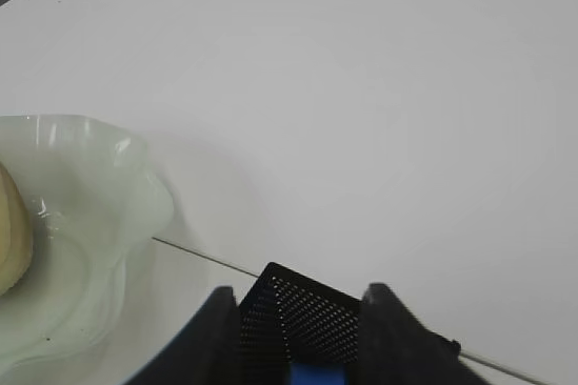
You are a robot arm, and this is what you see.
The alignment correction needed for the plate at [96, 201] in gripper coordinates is 13 centimetres left and 8 centimetres down.
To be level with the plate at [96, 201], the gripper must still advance 23 centimetres.
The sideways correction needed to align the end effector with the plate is 13 centimetres left.
